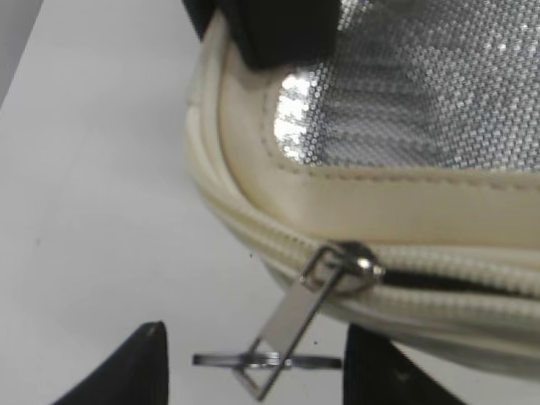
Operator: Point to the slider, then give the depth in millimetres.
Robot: (354, 265), 81 mm
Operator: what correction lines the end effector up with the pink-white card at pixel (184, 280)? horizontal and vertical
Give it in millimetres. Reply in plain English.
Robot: I can't answer that: there isn't a pink-white card in the photo.
